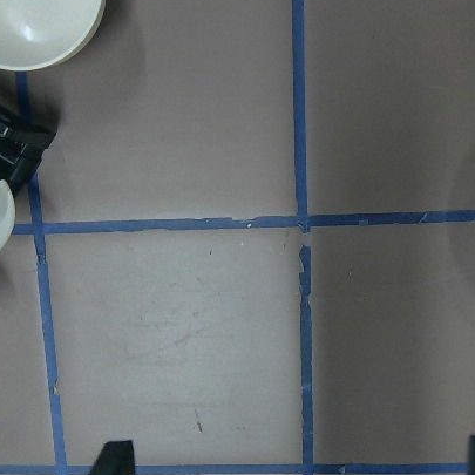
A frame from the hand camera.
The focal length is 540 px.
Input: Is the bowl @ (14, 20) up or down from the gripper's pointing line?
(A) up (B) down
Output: (A) up
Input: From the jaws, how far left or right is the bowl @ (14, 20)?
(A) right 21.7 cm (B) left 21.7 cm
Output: (B) left 21.7 cm
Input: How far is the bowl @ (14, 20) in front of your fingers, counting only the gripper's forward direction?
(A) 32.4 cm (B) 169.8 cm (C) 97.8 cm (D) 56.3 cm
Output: (A) 32.4 cm
